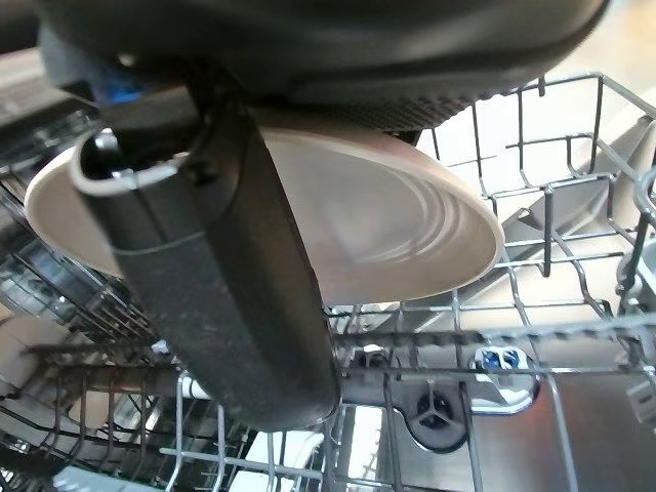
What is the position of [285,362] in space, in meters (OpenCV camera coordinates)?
(-0.010, 0.024, 0.071)

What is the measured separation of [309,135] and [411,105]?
2.3 cm

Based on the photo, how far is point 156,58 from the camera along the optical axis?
0.04m

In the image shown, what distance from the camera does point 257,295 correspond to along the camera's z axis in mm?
59

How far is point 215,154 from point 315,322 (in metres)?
0.04

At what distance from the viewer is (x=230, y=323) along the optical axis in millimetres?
61

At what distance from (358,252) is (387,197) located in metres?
0.06

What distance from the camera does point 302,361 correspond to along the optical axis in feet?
0.24

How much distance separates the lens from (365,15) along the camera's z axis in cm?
4.2

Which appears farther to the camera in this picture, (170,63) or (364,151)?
(364,151)

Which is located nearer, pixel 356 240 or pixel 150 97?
pixel 150 97

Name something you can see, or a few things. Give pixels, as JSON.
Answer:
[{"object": "dishwasher rack", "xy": [573, 317]}]

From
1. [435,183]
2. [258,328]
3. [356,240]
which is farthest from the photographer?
[356,240]

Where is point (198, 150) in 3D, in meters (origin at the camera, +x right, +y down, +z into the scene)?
(-0.019, -0.016, 0.045)

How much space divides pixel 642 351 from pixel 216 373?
7.05 inches

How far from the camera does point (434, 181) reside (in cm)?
8.7

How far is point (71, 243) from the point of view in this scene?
0.466 ft

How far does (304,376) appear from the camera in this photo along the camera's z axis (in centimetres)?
7.6
